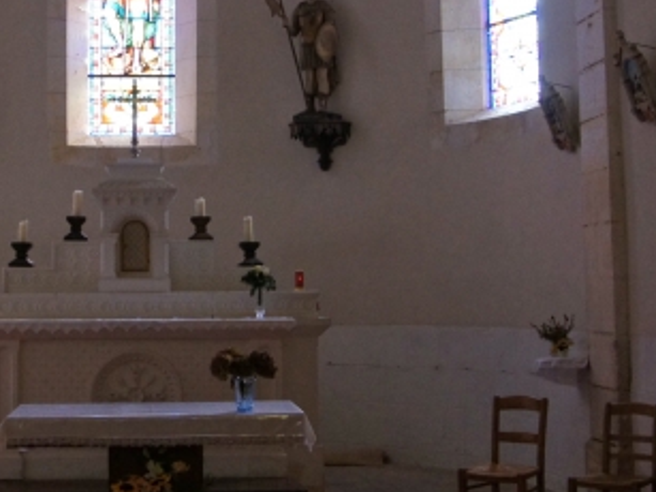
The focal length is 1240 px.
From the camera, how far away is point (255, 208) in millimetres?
11257

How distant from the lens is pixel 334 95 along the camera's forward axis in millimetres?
11198

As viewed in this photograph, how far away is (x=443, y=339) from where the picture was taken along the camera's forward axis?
418 inches

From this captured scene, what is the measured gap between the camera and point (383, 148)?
1100 centimetres

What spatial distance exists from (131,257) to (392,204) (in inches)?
115

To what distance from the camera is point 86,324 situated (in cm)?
808

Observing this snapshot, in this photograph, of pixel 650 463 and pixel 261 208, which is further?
pixel 261 208

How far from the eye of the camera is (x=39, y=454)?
7.64 meters

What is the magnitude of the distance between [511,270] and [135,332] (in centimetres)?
334

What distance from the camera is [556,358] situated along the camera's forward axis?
878cm

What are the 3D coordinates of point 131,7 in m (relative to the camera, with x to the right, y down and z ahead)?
(-1.90, -2.31, 11.82)

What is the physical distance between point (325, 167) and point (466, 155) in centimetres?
130

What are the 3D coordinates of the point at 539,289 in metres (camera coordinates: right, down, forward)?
(1.61, 0.32, 9.80)

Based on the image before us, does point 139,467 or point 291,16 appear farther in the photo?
point 291,16

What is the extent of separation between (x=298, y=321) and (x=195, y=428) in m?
2.10

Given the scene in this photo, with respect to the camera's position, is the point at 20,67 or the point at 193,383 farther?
the point at 20,67

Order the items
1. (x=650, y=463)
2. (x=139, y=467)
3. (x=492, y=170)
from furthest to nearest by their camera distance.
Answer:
(x=492, y=170) > (x=650, y=463) > (x=139, y=467)

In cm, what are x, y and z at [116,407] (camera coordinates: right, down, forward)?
(-117, 89, 690)

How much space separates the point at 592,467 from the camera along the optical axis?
8.59 m

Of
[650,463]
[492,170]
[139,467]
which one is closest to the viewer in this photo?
[139,467]

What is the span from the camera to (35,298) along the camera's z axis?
27.5 feet

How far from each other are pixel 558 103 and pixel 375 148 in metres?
2.34

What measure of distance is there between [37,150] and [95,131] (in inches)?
28.1
